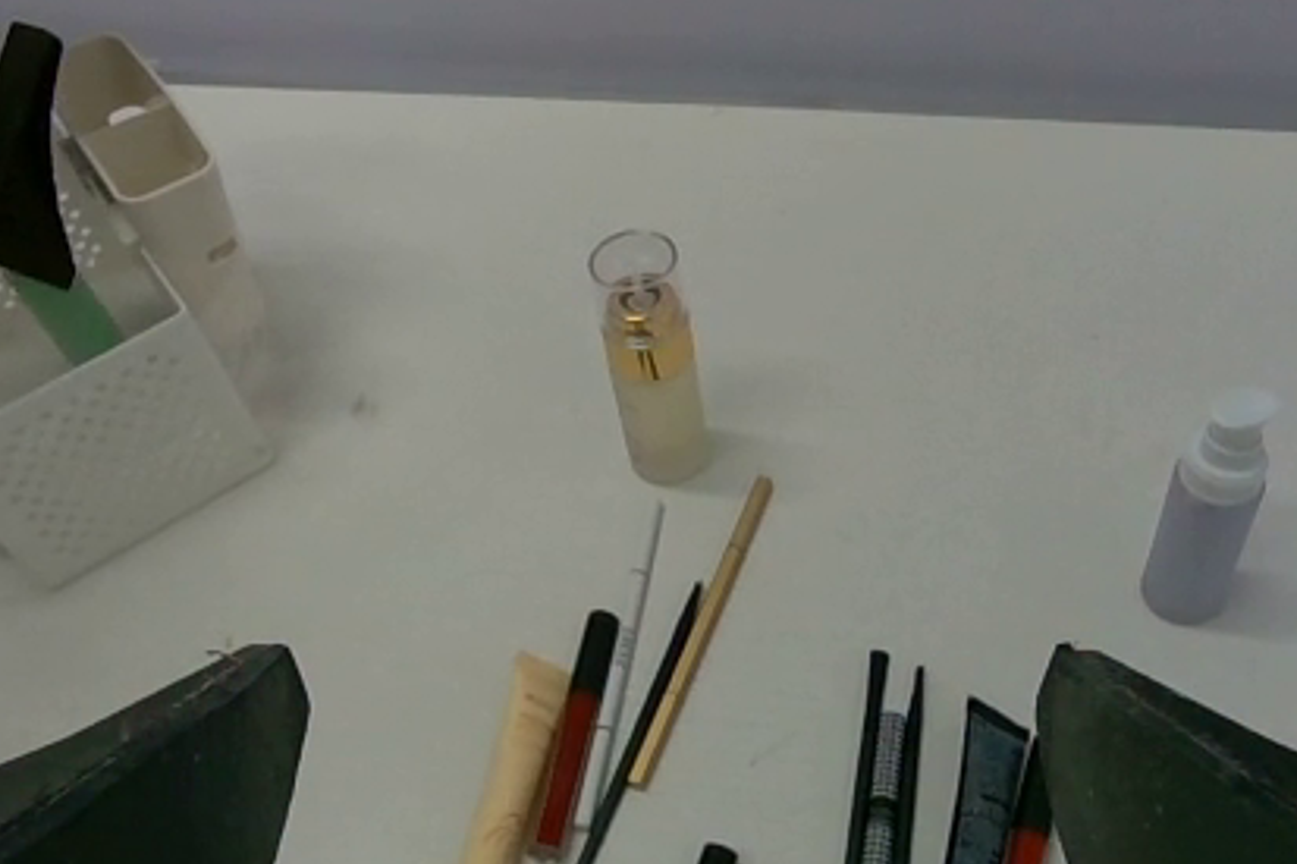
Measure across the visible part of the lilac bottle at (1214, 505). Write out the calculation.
Physical size ≈ 2.9 cm
Edges: (1168, 490), (1251, 517)
Size in pixels = sqrt((1251 - 1168)^2 + (517 - 490)^2) = 87 px
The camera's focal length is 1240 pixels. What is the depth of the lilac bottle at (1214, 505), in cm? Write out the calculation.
Depth = focal length * physical size / size in pixels = 1240 * 2.9 / 87 = 41.3 cm
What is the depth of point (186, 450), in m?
0.557
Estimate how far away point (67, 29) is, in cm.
87.6
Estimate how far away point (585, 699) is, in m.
0.482
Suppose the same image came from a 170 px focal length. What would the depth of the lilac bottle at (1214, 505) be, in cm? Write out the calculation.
Depth = focal length * physical size / size in pixels = 170 * 2.9 / 87 = 5.7 cm
